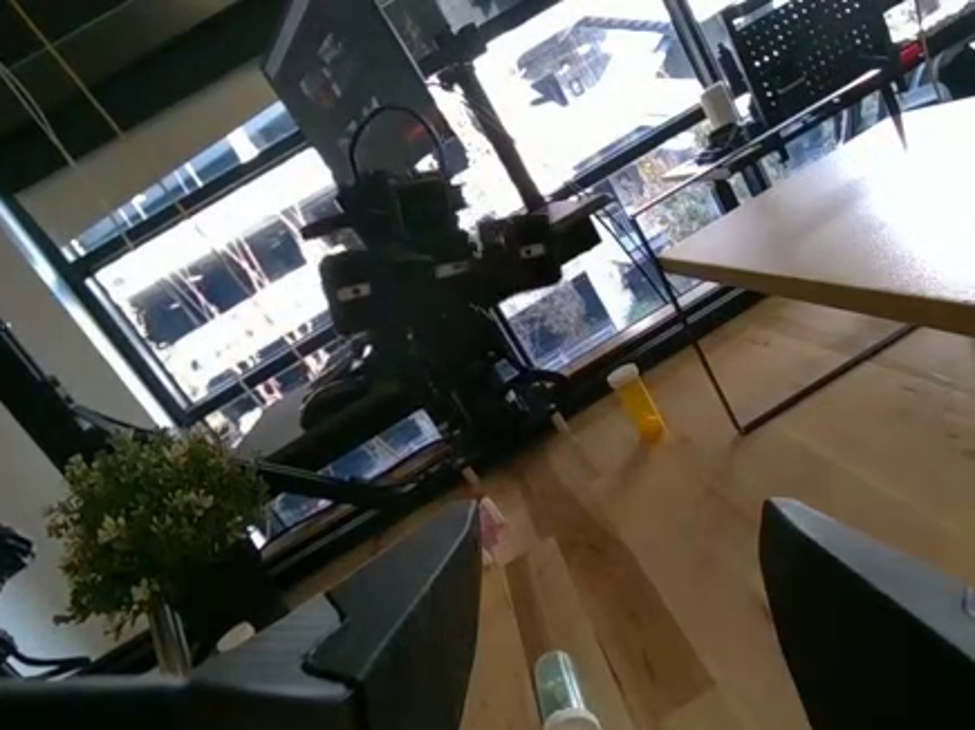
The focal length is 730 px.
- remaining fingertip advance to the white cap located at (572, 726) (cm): 16.4
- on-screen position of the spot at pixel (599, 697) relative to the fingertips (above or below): below
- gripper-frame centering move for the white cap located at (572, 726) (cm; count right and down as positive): -0.7, 20.0
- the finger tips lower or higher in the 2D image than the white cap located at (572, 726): higher
